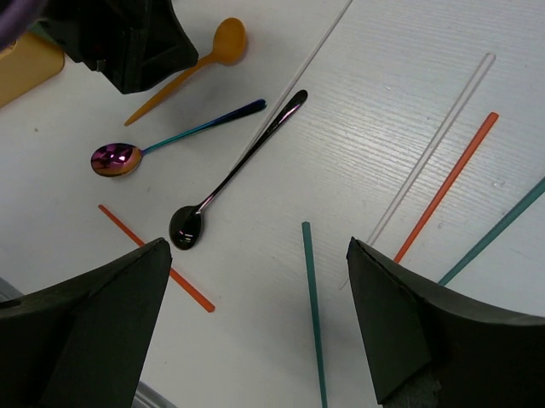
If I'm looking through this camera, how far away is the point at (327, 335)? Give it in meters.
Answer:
0.308m from the camera.
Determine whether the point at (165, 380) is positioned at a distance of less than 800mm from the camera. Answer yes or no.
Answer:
Yes
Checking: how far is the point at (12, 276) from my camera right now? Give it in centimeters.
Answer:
It's roughly 44.7cm from the lens.
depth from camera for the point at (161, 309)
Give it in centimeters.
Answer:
It's about 36.7cm away.
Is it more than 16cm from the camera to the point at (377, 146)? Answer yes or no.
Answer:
Yes
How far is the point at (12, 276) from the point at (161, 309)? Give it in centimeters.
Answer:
It comes to 24.4cm.
